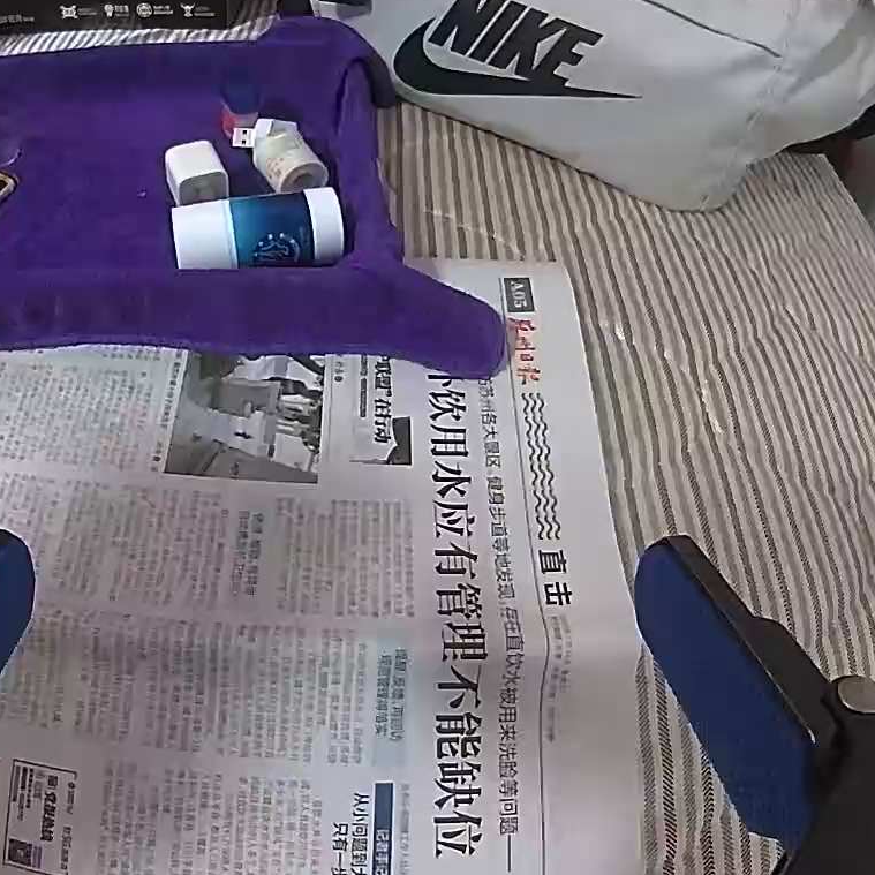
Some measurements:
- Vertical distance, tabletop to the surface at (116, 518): 0.0 centimeters
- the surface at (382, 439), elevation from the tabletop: 0.0 centimeters
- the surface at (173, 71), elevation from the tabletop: 2.4 centimeters
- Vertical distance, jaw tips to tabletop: 12.1 centimeters
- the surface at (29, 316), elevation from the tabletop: 2.0 centimeters
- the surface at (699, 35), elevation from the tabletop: 11.0 centimeters
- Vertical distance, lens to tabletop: 24.4 centimeters
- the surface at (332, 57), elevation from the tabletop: 3.7 centimeters
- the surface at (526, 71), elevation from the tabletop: 5.8 centimeters
